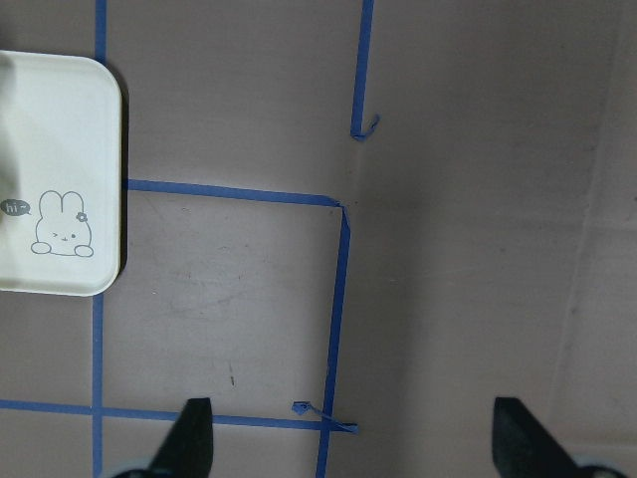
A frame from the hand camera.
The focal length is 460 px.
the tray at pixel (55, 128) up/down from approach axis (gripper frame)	up by 13.1cm
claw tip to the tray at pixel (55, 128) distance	40.9cm
